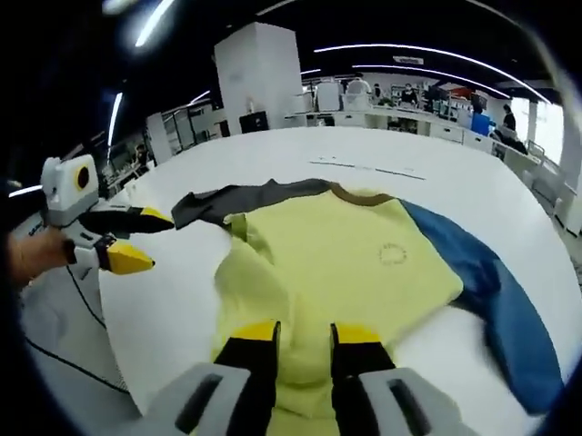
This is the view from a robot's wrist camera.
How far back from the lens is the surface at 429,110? 142.9 inches
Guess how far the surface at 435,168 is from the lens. 15.4 inches
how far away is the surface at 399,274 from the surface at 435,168 15.4 inches
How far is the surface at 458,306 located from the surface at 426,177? 12.6 inches
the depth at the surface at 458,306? 5.2 inches
